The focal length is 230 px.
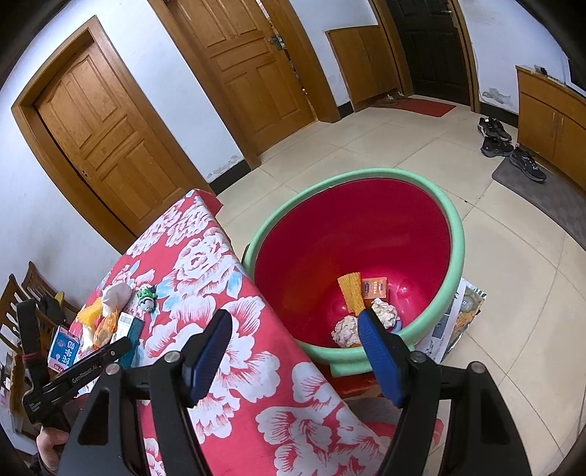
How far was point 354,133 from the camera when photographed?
1527 millimetres

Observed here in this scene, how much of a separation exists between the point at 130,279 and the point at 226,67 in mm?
1871

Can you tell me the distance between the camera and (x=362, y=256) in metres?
0.399

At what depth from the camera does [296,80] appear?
1.670 m

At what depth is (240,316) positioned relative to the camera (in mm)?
185

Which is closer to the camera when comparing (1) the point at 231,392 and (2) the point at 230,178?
(1) the point at 231,392

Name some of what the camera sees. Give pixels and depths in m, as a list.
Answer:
- big red tub (366, 234): 0.358 m

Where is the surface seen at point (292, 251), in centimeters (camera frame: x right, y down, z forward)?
(-0.3, -0.4, 33.7)

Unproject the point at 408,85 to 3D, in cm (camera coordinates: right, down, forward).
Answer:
(126.0, -186.4, 169.9)

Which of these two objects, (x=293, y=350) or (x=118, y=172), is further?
(x=118, y=172)

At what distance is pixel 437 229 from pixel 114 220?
7.315 ft

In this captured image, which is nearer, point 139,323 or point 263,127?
point 139,323

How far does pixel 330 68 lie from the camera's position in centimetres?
146.3

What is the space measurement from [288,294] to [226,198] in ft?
4.773

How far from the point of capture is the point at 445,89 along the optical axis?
1395 millimetres

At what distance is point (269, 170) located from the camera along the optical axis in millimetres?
1618

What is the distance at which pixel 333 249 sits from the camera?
380 millimetres

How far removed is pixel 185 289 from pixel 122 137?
6.120ft
